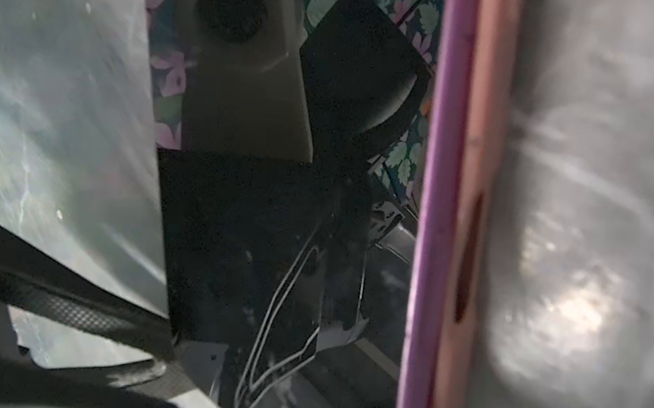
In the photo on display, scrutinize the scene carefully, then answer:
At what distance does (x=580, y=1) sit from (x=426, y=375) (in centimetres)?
6.0

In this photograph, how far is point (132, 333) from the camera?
0.481 ft

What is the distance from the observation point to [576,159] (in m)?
0.071

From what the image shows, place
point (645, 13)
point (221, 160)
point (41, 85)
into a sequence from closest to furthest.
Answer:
point (645, 13), point (221, 160), point (41, 85)

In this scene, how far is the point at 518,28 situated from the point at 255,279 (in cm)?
6.9

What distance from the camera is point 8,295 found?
14.8 centimetres

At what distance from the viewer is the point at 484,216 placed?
81 millimetres

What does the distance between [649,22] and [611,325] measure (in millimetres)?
38

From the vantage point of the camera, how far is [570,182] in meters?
0.072

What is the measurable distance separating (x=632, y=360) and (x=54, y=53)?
173 millimetres

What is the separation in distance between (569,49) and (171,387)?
13.8 centimetres

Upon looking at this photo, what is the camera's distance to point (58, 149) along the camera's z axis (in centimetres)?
18.8

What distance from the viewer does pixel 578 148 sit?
0.230 feet

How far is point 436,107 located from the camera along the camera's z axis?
0.078 metres

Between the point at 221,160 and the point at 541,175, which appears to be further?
the point at 221,160

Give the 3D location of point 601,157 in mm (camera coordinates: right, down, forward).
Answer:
(36, -5, 69)

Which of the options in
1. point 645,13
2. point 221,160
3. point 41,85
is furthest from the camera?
point 41,85

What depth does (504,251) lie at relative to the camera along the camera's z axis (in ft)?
0.267

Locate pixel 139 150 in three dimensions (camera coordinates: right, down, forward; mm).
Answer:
(-52, -14, 148)

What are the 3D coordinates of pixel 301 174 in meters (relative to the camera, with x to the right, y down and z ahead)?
(-0.004, -0.005, 0.098)

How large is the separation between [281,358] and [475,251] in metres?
0.051

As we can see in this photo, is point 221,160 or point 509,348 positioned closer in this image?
point 509,348
